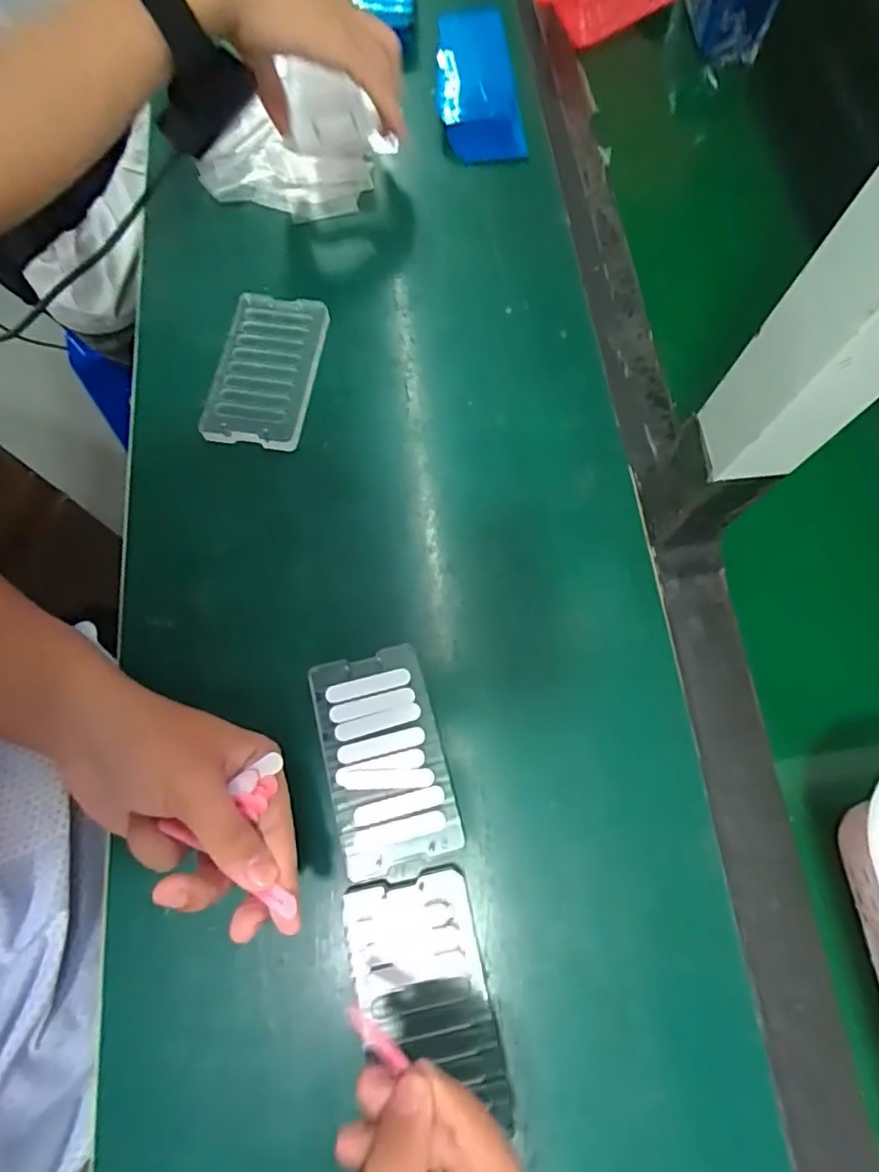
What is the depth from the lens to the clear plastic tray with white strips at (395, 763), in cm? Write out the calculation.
Edges: (361, 659), (408, 880)
True size across the line of sight ≈ 13.2 cm
Size in pixels = √((408 - 361)² + (880 - 659)²) = 226 px
Focal length ≈ 590 px
Distance from the camera = focal length × true size / size in pixels = 590 × 13.2 / 226 = 34.5 cm
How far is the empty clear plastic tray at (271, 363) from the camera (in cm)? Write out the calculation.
Edges: (269, 295), (230, 445)
True size across the line of sight ≈ 11.3 cm
Size in pixels = √((269 - 230)² + (445 - 295)²) = 155 px
Distance from the camera = focal length × true size / size in pixels = 590 × 11.3 / 155 = 43.0 cm
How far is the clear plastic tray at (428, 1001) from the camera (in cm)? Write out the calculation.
Edges: (444, 866), (507, 1135)
True size across the line of sight ≈ 14.5 cm
Size in pixels = √((507 - 444)² + (1135 - 866)²) = 276 px
Distance from the camera = focal length × true size / size in pixels = 590 × 14.5 / 276 = 31.0 cm
